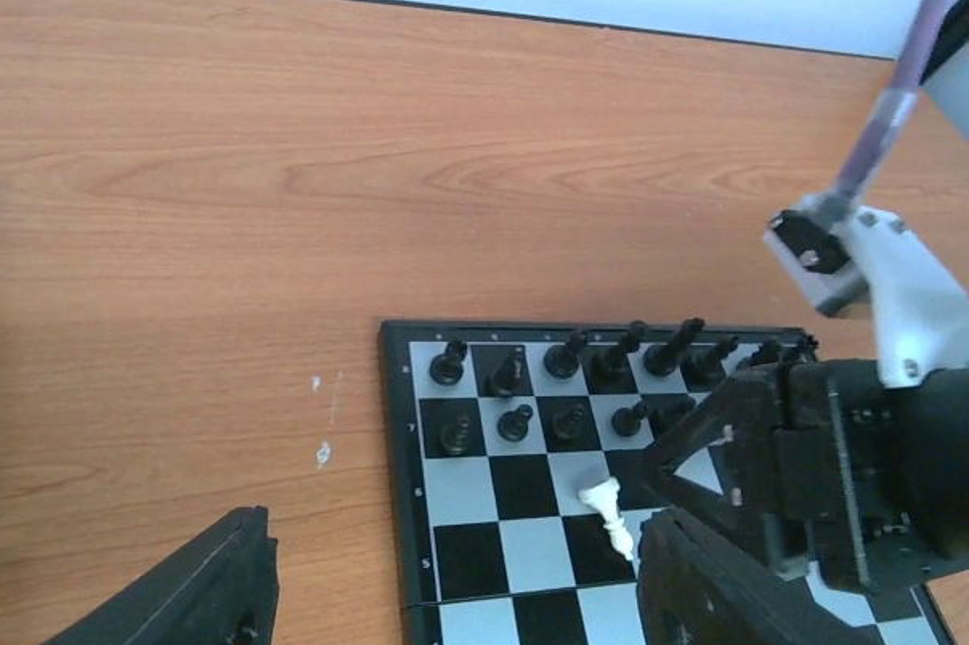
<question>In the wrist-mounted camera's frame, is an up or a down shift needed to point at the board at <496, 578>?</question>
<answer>down</answer>
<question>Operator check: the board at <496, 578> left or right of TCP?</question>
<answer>right</answer>
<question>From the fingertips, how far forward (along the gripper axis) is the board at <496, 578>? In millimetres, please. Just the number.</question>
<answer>132</answer>
